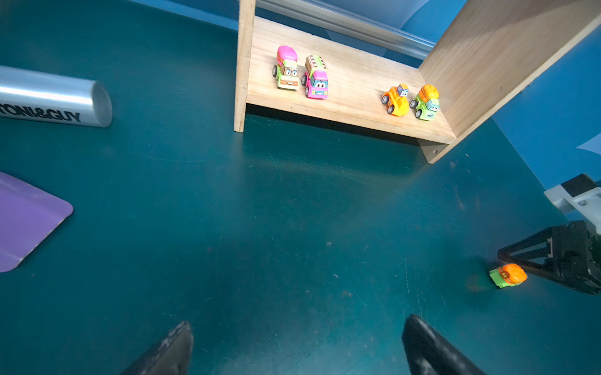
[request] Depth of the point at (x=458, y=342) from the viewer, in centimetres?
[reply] 26.8 centimetres
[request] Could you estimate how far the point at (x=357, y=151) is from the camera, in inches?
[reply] 14.9 inches
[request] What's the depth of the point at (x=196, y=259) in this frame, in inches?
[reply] 8.7 inches
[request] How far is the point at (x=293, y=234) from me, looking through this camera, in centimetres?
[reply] 26.7 centimetres
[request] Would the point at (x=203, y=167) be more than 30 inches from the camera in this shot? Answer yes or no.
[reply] No
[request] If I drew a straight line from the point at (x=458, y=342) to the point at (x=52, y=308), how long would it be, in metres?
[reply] 0.429 metres
